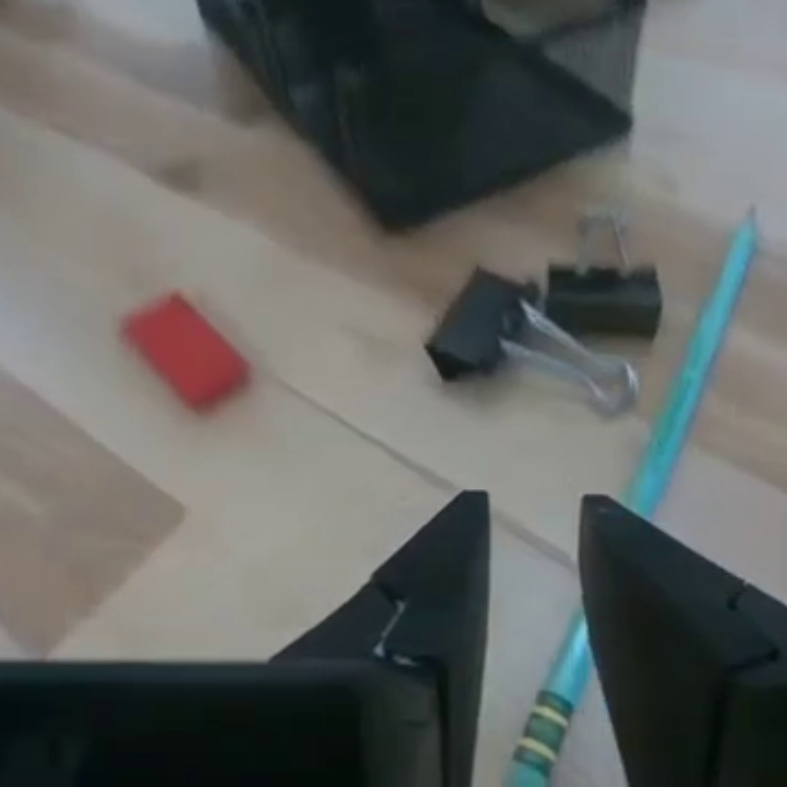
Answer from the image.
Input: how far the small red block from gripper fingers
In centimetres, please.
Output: 14.0 cm
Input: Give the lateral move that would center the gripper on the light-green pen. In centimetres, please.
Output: right 5.5 cm
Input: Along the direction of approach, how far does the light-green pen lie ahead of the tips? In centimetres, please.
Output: 9.7 cm
